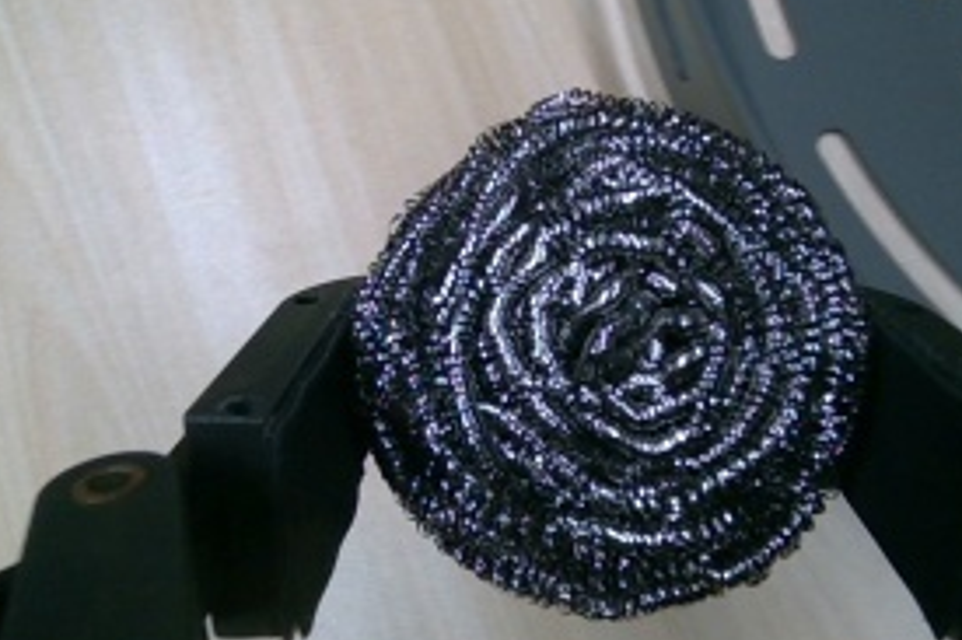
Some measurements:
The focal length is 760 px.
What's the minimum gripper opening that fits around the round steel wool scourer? 5.3 cm
